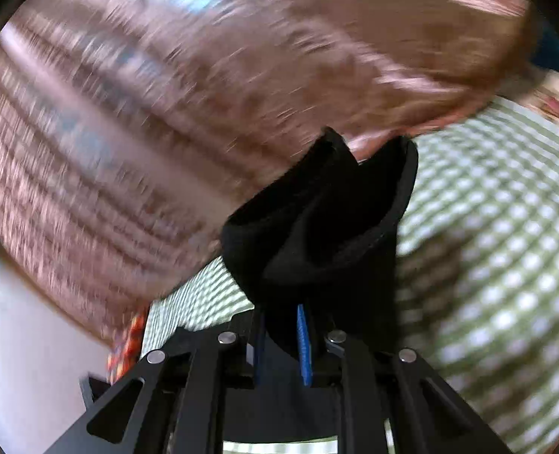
**What depth would a depth sensor at the camera report for point 337,385?**
6.2 cm

**Point 191,101 and point 337,385: distance?**
45.5 cm

**What depth does the camera see point 236,94 at?**
37.8 cm

**How far does point 214,291 lie from the point of view of this shot?**
53.2 cm

**Guess how far point 361,119 is from the lens.**
37.1 cm

